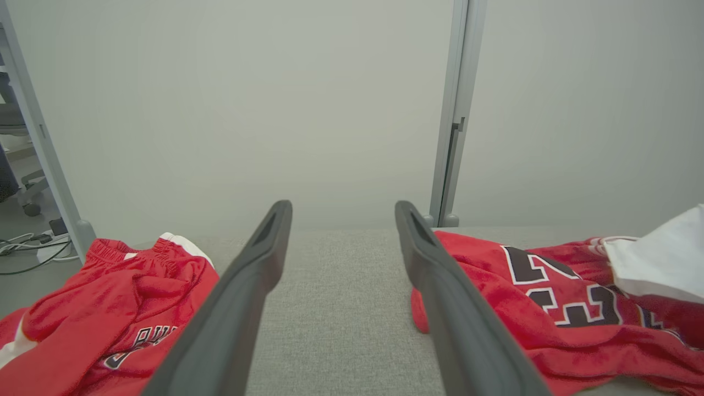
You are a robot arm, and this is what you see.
Operator: What's the camera depth reading for the surface at (x=477, y=257) (cm)?
Robot: 26.8
Operator: Are the camera and the jersey near (x=550, y=308) less than 9 cm apart?
Robot: no
Operator: Please identify which of the surface at (x=187, y=270) and the surface at (x=116, y=205) is nearest the camera.
Robot: surface at (x=187, y=270)
Operator: Give me the range from the camera to the surface at (x=284, y=363). In cm, please.
Robot: 22.3
Operator: What margin of depth does the surface at (x=616, y=183) have over the surface at (x=64, y=82) (cm)?
Robot: 12.5
Operator: Estimate the distance from the camera to the surface at (x=586, y=88). In cm, please.
Robot: 61.2
